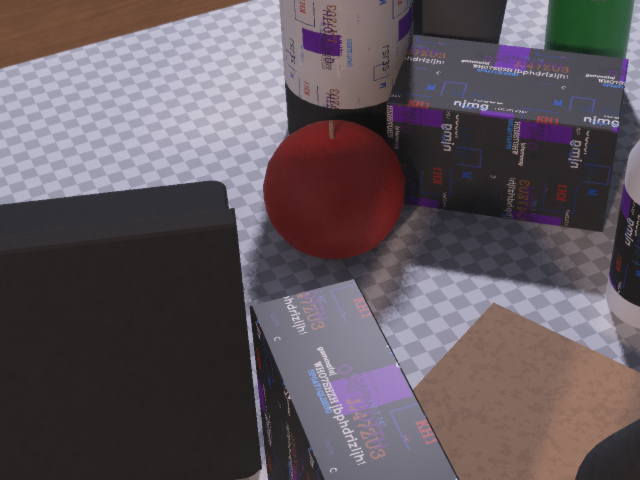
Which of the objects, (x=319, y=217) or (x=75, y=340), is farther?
(x=319, y=217)

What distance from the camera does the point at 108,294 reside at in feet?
1.397

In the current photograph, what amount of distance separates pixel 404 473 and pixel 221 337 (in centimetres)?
11.8

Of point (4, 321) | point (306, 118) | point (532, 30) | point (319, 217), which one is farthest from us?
point (532, 30)

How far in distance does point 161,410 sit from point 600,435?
7.69 inches

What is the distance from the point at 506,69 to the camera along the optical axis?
67.8cm

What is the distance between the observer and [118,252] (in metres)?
0.407

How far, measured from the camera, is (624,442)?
1.264ft

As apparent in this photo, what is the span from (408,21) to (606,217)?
0.156 m

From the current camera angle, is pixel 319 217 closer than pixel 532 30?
Yes

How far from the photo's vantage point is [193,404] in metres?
0.499

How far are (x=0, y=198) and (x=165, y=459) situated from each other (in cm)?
25.1

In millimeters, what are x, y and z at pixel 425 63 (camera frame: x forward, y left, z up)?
(685, -59, 98)

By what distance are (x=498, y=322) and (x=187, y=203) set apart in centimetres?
19.6

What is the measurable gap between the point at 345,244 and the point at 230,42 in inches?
9.91

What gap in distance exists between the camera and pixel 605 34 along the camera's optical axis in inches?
28.77

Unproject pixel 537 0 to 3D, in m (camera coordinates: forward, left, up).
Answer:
(0.861, -0.152, 0.167)

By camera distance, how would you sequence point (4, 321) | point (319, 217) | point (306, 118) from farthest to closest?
point (306, 118)
point (319, 217)
point (4, 321)

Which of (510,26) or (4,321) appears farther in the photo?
(510,26)

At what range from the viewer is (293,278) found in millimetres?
662

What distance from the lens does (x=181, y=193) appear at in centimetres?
69.9

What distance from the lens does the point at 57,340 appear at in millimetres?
445

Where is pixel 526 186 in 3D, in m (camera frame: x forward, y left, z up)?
(0.671, -0.113, 0.029)
